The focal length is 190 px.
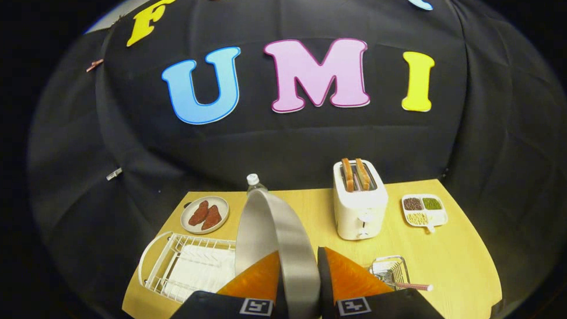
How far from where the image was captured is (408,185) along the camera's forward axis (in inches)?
24.90

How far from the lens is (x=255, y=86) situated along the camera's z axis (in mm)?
613

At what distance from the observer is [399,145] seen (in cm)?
70.7

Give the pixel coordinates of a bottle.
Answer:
(254, 181)

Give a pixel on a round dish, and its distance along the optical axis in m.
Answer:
(205, 213), 0.633 m

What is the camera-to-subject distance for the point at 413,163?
0.754 m

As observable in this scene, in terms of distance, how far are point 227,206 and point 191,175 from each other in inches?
12.28

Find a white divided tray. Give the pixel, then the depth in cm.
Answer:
[424,209], 47.6 cm

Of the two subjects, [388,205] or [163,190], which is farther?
[163,190]

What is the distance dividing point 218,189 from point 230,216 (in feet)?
0.852

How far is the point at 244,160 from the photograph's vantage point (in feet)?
2.510

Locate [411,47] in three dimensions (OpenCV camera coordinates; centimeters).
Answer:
(46.4, -51.7, 48.3)

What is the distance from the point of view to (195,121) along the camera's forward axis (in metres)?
0.685

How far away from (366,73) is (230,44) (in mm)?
490

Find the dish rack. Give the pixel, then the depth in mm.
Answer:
(184, 264), 426 mm

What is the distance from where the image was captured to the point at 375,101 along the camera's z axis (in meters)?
0.619

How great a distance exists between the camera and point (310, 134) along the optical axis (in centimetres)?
70.1

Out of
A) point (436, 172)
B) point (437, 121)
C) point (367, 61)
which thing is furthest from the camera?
point (436, 172)

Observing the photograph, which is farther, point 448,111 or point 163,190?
point 163,190

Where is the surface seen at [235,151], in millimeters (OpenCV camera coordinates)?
(-192, -39, 747)

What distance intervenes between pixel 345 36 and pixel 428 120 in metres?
0.528
